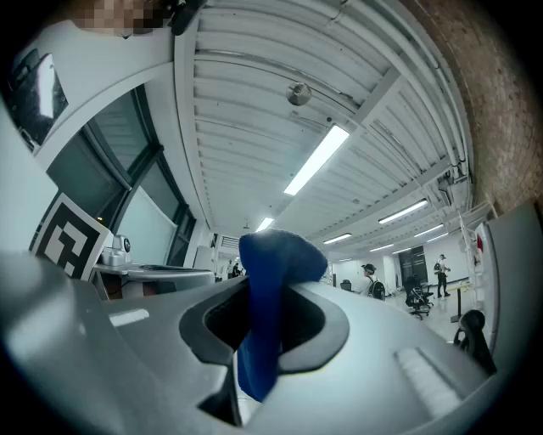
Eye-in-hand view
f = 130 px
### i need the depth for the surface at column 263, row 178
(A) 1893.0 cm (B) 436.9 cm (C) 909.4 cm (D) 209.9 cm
(D)

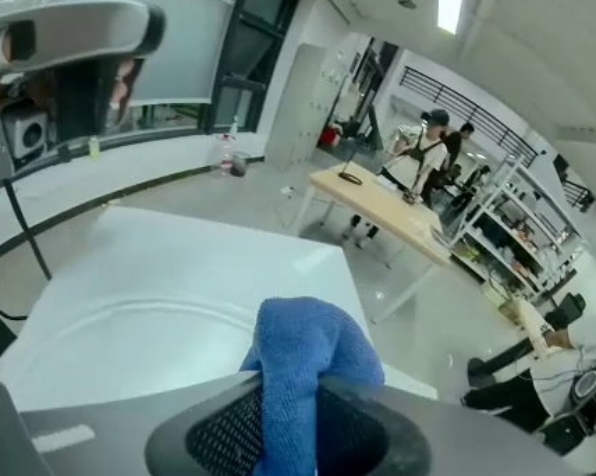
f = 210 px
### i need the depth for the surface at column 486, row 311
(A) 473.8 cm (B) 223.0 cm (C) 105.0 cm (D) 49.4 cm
(B)

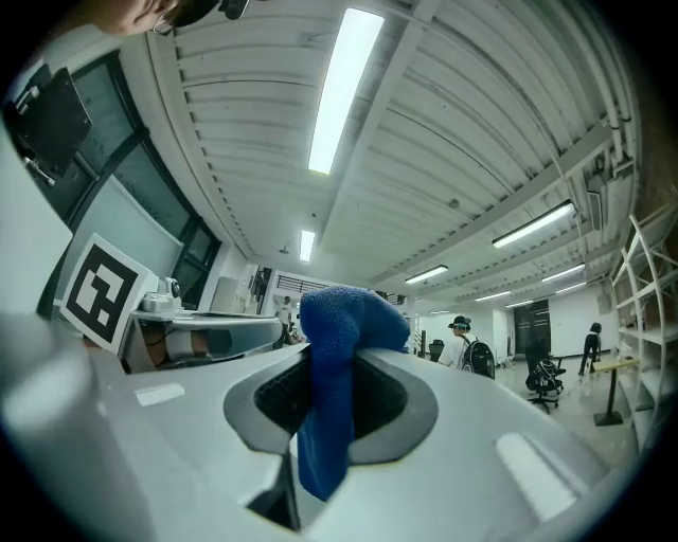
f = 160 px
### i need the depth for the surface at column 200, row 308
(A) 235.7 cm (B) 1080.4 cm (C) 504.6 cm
(A)

